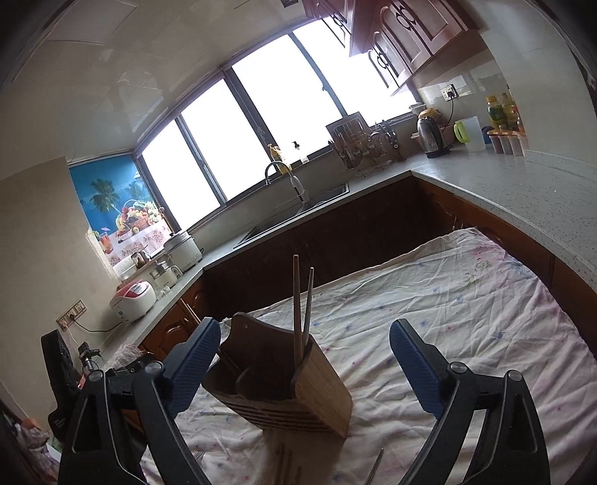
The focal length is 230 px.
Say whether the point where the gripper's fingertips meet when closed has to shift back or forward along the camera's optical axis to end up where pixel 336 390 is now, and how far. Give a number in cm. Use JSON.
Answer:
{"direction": "forward", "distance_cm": 10.3}

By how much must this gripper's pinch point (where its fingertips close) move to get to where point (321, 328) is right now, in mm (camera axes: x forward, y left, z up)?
(308, -34, -107)

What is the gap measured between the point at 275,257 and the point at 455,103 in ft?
4.960

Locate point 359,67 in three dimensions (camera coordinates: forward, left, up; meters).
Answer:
(1.357, -0.455, 1.527)

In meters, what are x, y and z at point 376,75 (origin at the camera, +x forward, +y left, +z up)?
(1.342, -0.582, 1.432)

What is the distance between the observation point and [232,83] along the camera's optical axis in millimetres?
1542

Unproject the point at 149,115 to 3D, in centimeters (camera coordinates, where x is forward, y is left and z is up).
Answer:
(153.8, 149.1, 135.7)

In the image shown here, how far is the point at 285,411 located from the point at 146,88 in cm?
213.1

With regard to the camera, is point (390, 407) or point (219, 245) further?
point (219, 245)

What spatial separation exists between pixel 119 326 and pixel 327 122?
85.29 inches

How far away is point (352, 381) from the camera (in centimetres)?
29.5

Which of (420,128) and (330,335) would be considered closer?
(330,335)

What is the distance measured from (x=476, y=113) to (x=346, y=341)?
1340 millimetres

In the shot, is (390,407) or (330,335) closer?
(390,407)

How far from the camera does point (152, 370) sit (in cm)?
7.0

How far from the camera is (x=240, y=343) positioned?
26.1 centimetres

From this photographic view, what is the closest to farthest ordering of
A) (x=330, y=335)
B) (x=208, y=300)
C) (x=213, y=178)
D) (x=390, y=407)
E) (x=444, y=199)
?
1. (x=390, y=407)
2. (x=330, y=335)
3. (x=444, y=199)
4. (x=208, y=300)
5. (x=213, y=178)

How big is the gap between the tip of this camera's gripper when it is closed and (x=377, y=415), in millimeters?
212

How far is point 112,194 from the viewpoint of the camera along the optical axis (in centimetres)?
153.4

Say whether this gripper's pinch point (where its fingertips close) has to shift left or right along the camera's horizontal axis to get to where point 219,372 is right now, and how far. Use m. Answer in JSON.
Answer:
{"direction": "left", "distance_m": 0.111}

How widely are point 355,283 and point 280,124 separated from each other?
1676mm

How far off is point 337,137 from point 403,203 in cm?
63.0

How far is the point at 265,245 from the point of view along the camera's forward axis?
1.325 metres

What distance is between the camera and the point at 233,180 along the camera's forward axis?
6.450ft

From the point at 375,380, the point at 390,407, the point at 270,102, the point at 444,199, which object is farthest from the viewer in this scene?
the point at 270,102

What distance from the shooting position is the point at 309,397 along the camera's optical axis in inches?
7.39

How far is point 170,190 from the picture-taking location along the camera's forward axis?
2.070 metres
